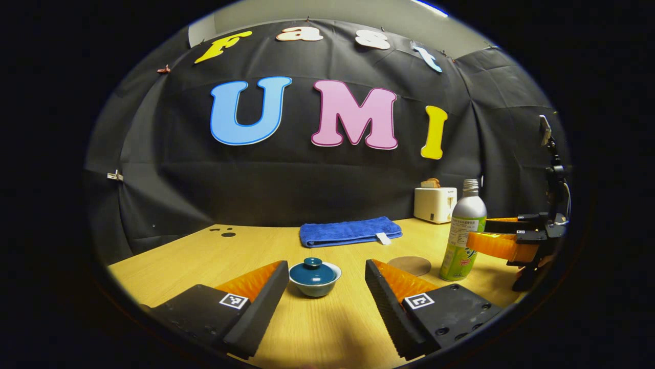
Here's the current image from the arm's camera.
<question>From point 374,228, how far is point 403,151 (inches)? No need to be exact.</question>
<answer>The distance is about 17 inches.</answer>
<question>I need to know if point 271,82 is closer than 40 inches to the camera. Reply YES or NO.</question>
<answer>YES</answer>
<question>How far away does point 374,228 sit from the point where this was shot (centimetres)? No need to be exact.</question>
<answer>The depth is 53 centimetres.</answer>
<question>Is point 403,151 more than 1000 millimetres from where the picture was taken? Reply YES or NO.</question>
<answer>NO</answer>
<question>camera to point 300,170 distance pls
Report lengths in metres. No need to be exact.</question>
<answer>Close to 0.63 metres.</answer>
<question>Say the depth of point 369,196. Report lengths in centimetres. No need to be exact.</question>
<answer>It's 71 centimetres away.</answer>
